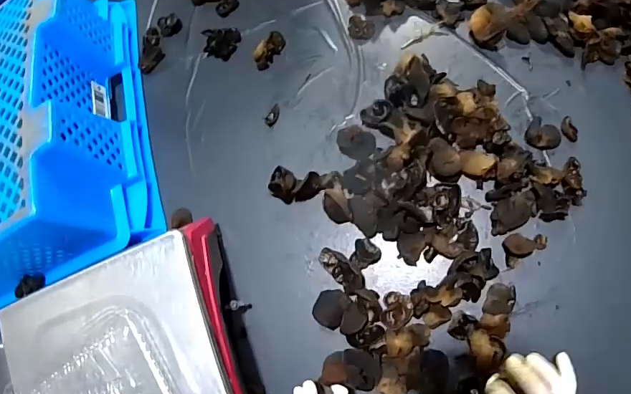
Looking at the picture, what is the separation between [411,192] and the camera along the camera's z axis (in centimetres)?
41.6

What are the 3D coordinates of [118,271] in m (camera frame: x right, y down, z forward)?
(-0.190, 0.068, 0.389)

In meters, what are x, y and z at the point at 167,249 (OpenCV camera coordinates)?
(-0.135, 0.046, 0.384)

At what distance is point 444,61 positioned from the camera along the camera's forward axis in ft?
1.57

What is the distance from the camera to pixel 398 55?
491mm

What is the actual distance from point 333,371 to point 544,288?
231 mm

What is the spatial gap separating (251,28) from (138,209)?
271 mm

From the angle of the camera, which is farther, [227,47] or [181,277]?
[227,47]

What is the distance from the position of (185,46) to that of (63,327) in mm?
392

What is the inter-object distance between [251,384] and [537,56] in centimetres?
49.1

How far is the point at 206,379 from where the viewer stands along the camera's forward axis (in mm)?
350

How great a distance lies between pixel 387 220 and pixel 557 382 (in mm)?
233

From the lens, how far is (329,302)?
0.44m

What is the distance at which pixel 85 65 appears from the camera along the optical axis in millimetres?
512

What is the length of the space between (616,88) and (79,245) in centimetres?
66.8

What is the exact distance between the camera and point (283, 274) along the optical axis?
18.06 inches

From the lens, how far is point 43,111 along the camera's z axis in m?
0.39

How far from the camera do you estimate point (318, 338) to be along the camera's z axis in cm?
43.0

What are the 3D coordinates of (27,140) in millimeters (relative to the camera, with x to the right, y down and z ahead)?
(-300, -64, 384)
